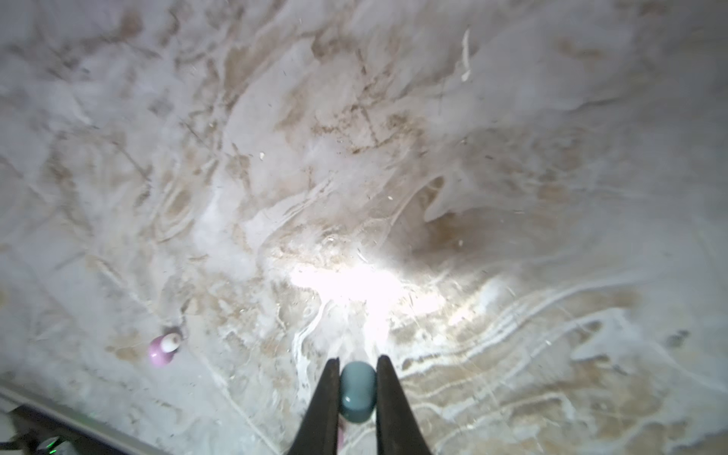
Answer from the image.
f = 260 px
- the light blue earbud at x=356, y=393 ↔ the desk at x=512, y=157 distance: 4.2 in
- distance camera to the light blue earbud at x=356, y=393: 3.1 in
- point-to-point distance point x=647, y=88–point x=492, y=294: 3.7 in
